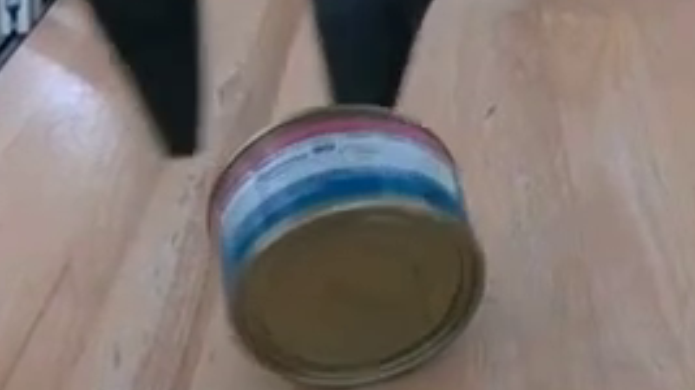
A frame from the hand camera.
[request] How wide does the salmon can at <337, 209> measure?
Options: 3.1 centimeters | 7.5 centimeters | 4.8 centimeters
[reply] 7.5 centimeters
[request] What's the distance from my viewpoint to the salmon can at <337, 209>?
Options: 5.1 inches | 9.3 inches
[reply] 9.3 inches
